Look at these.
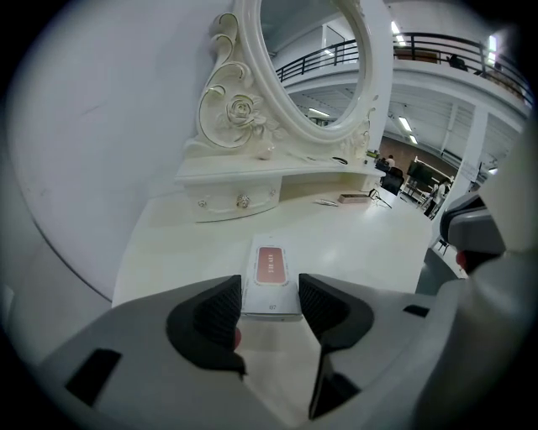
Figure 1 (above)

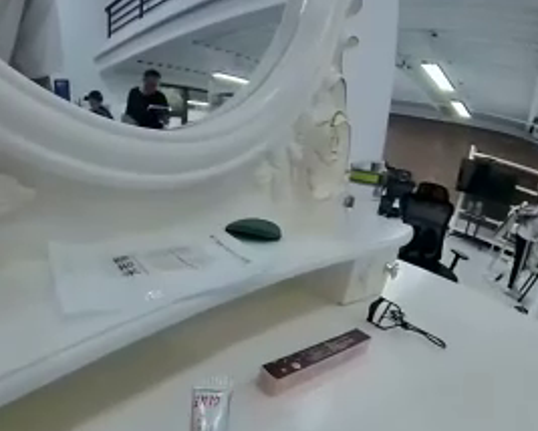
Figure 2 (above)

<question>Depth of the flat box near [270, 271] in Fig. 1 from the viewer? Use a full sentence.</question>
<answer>From the look of it, the flat box near [270, 271] in Fig. 1 is 0.111 meters from the camera.</answer>
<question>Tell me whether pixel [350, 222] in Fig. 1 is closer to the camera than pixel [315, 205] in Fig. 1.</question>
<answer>yes</answer>
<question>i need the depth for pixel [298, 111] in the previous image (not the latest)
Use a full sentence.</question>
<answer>Pixel [298, 111] in the previous image (not the latest) lies at roughly 0.263 meters from the camera.</answer>
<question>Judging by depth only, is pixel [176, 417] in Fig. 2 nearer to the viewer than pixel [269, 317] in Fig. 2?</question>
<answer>yes</answer>
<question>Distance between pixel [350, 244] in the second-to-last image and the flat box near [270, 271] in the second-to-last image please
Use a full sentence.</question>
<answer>In the real scene, pixel [350, 244] in the second-to-last image and the flat box near [270, 271] in the second-to-last image are separated by 0.174 meters, point to point.</answer>
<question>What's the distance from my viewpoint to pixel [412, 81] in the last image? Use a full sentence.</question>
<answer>From the lens, pixel [412, 81] in the last image is about 4.669 meters away.</answer>
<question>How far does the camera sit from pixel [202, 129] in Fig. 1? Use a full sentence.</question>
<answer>The depth of pixel [202, 129] in Fig. 1 is 0.211 meters.</answer>
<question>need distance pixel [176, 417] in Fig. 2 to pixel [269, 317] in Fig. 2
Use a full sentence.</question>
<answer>The 3D distance between pixel [176, 417] in Fig. 2 and pixel [269, 317] in Fig. 2 comes to 0.174 meters.</answer>
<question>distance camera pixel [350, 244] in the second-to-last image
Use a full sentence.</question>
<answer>The camera sees pixel [350, 244] in the second-to-last image at a depth of 0.203 meters.</answer>
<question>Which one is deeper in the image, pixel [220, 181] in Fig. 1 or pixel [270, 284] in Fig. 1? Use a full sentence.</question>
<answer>When pixel [270, 284] in Fig. 1 and pixel [220, 181] in Fig. 1 are compared by camera distance, the farther is pixel [220, 181] in Fig. 1.</answer>
